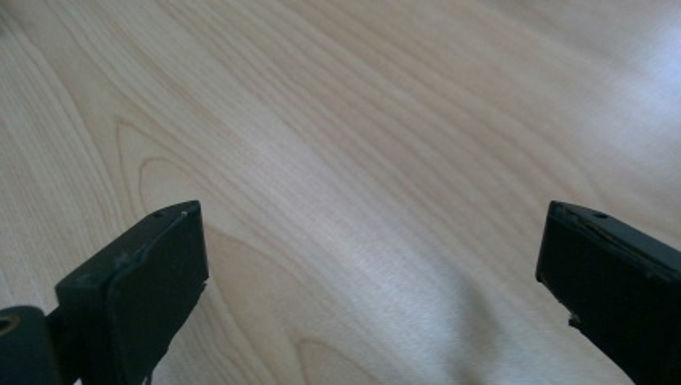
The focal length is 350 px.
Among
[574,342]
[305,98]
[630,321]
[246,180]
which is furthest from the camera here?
[305,98]

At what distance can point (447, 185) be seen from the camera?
0.141m

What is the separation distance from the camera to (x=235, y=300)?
119mm

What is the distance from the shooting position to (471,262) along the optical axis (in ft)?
0.412

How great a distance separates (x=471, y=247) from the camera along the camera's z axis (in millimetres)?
128

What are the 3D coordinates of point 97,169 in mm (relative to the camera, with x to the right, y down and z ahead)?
(-102, -10, 146)

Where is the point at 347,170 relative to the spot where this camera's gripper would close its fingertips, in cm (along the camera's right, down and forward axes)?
(-0.6, -1.5, 3.2)

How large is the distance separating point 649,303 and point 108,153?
0.183 metres

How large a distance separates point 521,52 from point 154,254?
193 mm

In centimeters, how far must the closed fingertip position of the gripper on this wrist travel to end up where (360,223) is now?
2.2

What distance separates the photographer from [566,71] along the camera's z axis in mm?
174

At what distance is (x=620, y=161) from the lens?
0.147 meters

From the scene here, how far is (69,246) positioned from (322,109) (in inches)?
4.48

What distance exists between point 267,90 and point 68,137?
0.298 feet

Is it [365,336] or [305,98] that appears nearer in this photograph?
[365,336]

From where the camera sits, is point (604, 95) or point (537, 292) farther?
point (604, 95)

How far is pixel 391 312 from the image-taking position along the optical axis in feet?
0.384

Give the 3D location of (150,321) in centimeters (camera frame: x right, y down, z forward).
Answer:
(-3.6, 2.5, 6.6)

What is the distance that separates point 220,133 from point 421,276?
4.08 inches

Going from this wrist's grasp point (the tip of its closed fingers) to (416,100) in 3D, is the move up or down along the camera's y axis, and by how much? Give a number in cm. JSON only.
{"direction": "up", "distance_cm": 5.0}

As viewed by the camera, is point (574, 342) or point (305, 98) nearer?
point (574, 342)

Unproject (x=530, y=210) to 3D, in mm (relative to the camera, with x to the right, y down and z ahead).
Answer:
(75, 7, 136)

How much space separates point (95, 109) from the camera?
16.3 cm

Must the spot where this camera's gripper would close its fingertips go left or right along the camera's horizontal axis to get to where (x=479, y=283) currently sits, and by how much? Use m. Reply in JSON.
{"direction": "right", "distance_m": 0.040}

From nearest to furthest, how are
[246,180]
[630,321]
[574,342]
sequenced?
[630,321]
[574,342]
[246,180]

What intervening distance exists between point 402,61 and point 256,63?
0.074m

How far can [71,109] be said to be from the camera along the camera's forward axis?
163 mm
